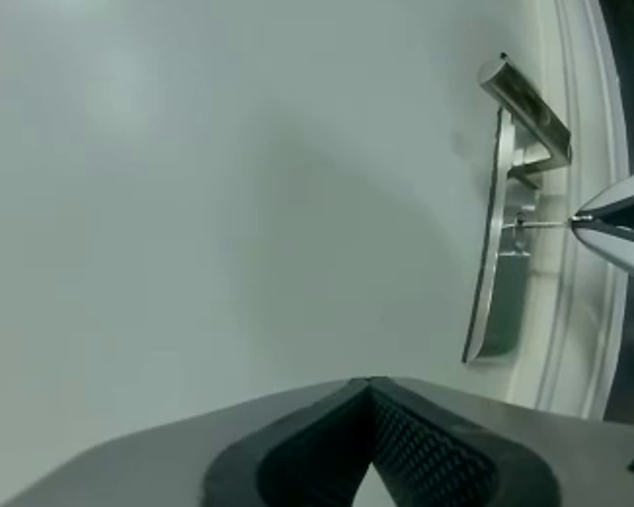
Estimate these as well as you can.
The picture puts the lever handle at (529, 104) at a depth of 164mm.
In the real scene, the point at (322, 342) and the point at (199, 22) are separated by 218mm, point to point.
In this image, the depth of the dark lock plate at (490, 285) is roughly 227mm.
As for the point at (560, 264) and the point at (199, 22), the farther away is the point at (560, 264).
